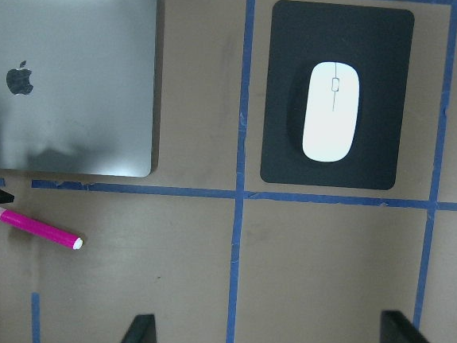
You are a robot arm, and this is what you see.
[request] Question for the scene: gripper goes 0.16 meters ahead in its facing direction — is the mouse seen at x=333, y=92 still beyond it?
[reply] yes
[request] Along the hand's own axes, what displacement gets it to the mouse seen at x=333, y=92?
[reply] 9.3 centimeters to the right, 13.5 centimeters up and 26.9 centimeters forward
